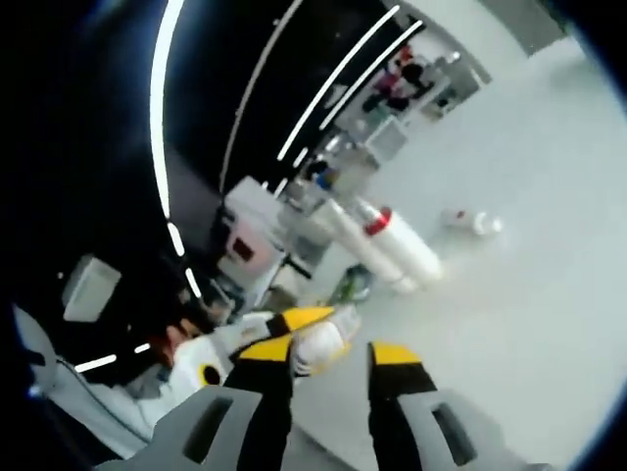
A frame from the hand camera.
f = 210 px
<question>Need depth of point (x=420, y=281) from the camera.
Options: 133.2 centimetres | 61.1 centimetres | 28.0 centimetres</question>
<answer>28.0 centimetres</answer>
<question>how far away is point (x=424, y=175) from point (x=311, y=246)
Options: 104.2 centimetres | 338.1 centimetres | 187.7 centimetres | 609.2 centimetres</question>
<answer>338.1 centimetres</answer>
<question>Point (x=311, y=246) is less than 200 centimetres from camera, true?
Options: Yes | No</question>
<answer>No</answer>
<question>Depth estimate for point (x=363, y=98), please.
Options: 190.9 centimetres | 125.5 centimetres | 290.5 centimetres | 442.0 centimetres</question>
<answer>290.5 centimetres</answer>
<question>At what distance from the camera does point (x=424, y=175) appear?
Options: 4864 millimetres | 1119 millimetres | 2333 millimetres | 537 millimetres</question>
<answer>537 millimetres</answer>
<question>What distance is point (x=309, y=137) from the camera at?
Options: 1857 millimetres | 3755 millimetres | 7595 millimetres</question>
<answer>3755 millimetres</answer>
